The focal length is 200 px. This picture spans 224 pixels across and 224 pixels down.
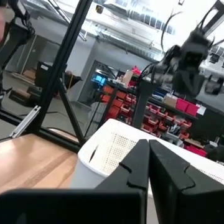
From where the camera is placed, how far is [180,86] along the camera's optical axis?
49.3cm

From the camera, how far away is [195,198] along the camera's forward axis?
4.6cm

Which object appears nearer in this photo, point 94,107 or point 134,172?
point 134,172

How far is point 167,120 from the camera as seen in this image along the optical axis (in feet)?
7.558

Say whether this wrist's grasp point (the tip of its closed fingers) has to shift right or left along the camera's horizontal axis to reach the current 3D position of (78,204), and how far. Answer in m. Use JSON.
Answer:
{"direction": "left", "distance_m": 0.025}

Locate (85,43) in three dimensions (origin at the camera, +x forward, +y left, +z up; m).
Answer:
(5.126, 0.656, 1.729)

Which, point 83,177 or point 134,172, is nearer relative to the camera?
point 134,172

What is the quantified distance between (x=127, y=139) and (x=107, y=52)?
4865mm

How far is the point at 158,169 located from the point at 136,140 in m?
0.361

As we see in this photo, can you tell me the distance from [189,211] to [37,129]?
824 millimetres

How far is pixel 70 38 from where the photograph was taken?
789 millimetres

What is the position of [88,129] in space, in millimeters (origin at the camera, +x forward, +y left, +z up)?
(2965, 334, -250)

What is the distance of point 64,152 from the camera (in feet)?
2.410

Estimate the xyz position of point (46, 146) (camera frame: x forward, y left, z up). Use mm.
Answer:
(729, 231, -123)

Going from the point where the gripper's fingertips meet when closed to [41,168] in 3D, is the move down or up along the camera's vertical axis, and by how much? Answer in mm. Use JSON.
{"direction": "down", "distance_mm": 137}

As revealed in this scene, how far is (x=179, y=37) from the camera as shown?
388.3cm

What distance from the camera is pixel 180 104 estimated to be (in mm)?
2281

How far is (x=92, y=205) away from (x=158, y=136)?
2.372m

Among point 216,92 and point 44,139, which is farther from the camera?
point 44,139

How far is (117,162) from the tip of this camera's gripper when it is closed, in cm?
32.4

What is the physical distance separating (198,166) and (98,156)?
212 millimetres

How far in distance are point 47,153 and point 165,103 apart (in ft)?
6.091

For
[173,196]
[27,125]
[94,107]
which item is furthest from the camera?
[94,107]

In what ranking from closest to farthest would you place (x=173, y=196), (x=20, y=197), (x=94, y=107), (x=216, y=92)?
1. (x=20, y=197)
2. (x=173, y=196)
3. (x=216, y=92)
4. (x=94, y=107)

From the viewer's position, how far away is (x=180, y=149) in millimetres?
421

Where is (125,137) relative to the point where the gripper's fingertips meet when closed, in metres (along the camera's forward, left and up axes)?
(0.319, -0.010, -0.034)

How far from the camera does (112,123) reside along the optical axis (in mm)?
418
